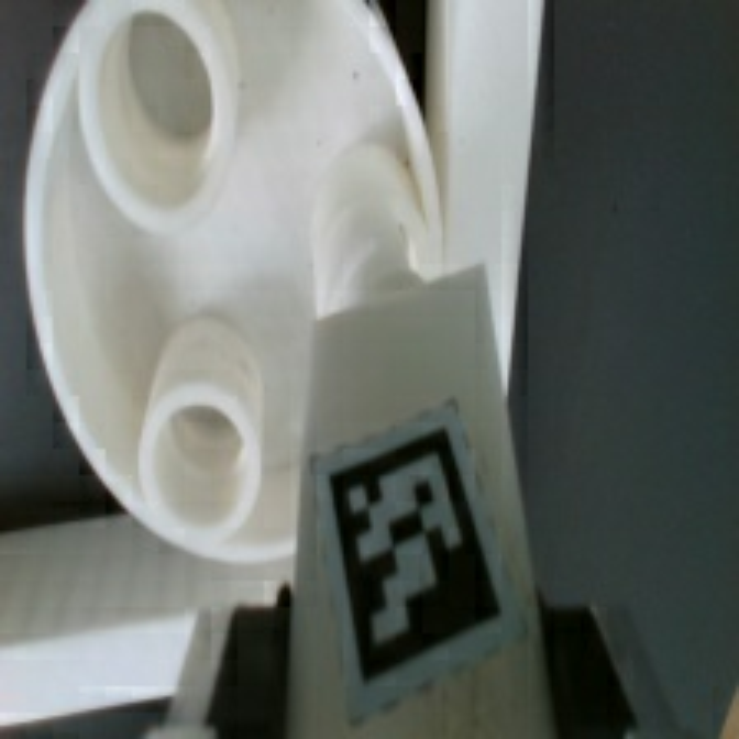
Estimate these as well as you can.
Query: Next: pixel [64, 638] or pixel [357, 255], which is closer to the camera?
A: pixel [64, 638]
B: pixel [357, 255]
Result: B
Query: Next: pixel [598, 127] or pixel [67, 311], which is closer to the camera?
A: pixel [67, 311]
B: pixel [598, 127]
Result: A
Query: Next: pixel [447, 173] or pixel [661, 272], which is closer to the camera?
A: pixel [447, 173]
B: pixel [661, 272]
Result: A
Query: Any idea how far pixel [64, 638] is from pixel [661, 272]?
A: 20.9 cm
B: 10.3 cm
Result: A
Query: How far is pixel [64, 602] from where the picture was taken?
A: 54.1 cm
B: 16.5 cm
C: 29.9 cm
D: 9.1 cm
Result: B
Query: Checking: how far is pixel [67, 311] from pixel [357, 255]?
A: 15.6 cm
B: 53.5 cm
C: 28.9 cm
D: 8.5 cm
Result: D
